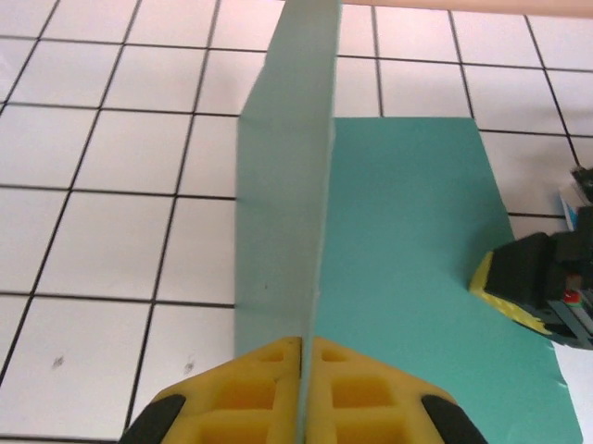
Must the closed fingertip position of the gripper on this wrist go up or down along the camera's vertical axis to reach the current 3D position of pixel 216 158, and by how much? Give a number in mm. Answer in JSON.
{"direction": "up", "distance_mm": 99}

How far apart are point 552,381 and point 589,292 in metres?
0.11

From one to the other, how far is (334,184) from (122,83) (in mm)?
260

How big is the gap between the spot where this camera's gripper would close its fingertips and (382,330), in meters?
0.21

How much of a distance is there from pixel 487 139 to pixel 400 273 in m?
0.19

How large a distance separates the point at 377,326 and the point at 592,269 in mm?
146

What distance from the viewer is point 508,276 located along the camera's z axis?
10.25 inches

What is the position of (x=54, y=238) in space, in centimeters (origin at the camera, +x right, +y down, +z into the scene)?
(-21.1, 1.2, 31.9)

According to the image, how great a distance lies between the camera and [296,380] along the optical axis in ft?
0.23

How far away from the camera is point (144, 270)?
30.9 cm

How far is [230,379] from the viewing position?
70 mm

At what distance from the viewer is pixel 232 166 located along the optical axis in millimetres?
357

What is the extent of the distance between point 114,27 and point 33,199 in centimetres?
24.0

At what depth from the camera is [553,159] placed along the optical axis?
372 mm

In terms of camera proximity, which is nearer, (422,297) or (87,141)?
(422,297)

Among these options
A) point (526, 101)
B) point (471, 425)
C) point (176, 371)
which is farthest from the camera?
point (526, 101)

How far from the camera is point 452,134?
380 millimetres

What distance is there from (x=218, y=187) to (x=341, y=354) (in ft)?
0.94

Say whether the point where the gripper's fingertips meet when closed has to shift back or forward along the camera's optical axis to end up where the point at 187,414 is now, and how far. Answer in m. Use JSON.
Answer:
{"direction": "back", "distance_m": 0.036}

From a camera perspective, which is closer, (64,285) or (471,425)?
(471,425)

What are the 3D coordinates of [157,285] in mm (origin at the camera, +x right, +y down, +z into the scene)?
(-114, 51, 304)

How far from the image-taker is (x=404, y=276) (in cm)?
31.2

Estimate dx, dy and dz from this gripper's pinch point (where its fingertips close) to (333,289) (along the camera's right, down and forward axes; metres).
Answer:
(0.030, 0.020, 0.211)

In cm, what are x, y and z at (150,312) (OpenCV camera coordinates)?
(-11.6, 7.1, 29.4)

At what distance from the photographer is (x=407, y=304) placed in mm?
300

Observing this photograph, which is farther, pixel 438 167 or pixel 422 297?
pixel 438 167

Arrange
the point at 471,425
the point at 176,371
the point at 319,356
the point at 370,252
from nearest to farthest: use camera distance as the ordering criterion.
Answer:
the point at 471,425 < the point at 319,356 < the point at 176,371 < the point at 370,252
